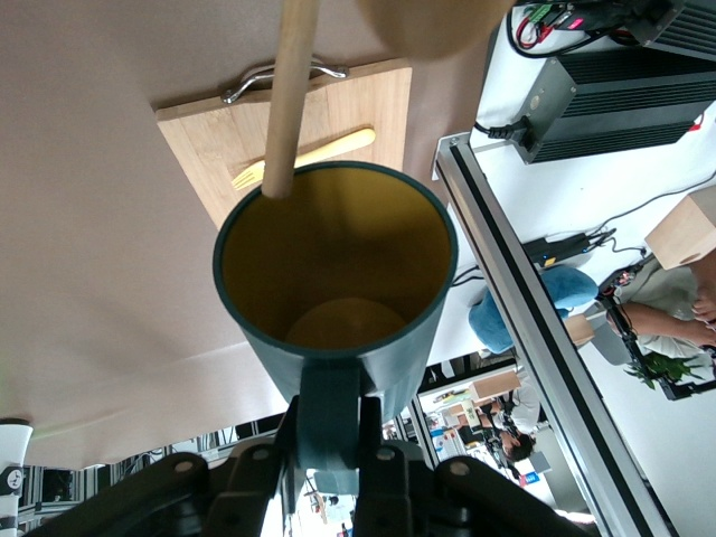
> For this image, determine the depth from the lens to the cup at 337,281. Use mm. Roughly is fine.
210 millimetres.
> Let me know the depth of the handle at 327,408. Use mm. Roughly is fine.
122 millimetres.
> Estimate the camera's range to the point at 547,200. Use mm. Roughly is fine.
763 millimetres.
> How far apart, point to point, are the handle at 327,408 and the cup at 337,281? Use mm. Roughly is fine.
95 millimetres.
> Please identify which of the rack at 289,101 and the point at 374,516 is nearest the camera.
The point at 374,516.
